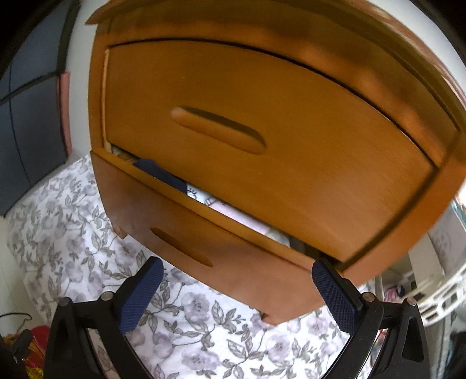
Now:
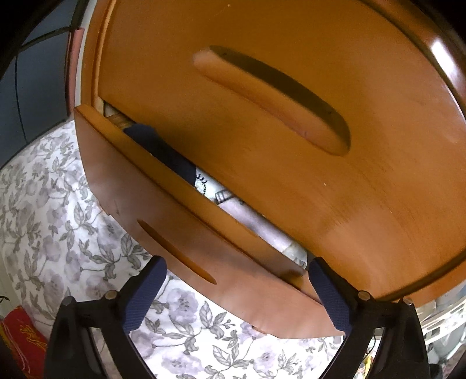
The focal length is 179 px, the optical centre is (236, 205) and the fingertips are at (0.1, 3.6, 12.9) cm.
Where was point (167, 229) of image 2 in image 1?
[174, 229]
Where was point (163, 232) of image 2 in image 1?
[172, 232]
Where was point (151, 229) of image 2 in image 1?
[161, 232]
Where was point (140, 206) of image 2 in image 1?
[152, 215]
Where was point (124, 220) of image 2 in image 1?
[139, 234]
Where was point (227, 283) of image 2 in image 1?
[227, 268]
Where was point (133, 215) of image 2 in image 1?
[147, 225]
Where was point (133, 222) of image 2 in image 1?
[148, 233]
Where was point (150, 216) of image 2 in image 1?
[160, 221]
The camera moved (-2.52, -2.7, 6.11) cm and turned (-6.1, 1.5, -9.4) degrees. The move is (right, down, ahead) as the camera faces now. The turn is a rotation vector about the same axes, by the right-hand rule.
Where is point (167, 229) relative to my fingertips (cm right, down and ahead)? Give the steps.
In image 1: (174, 229)
Lens distortion: small
With the camera's turn undone = (174, 229) rotated by (6.1, -1.5, 9.4) degrees = (168, 199)
Disparity in y = 199 - 229 = -30 px
Pixels from centre = 199 - 205 = -6 px
Depth = (focal length · move down - pixels from centre · move ahead) / disparity = (179 · (-2.7) - (-6) · 6.11) / (-30) = (-483.3 - (-36.66)) / (-30) = -446.64 / (-30) = 14.9 cm
Right of the camera ≈ -6.1 cm
Down from the camera ≈ 2.1 cm
From the fingertips = (right, down, depth) - fingertips = (-6.1, 2.1, 14.9) - (0.1, 3.6, 12.9) = (-6.2, -1.5, 2.0) cm
Between the fingers? no
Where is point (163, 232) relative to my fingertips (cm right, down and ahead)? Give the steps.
In image 1: (172, 232)
Lens distortion: small
With the camera's turn undone = (172, 232) rotated by (6.1, -1.5, 9.4) degrees = (165, 202)
Disparity in y = 202 - 232 = -30 px
Pixels from centre = 202 - 205 = -3 px
Depth = (focal length · move down - pixels from centre · move ahead) / disparity = (179 · (-2.7) - (-3) · 6.11) / (-30) = (-483.3 - (-18.33)) / (-30) = -464.97 / (-30) = 15.5 cm
Right of the camera ≈ -6.7 cm
Down from the camera ≈ 2.5 cm
From the fingertips = (right, down, depth) - fingertips = (-6.7, 2.5, 15.5) - (0.1, 3.6, 12.9) = (-6.8, -1.1, 2.6) cm
Between the fingers? no
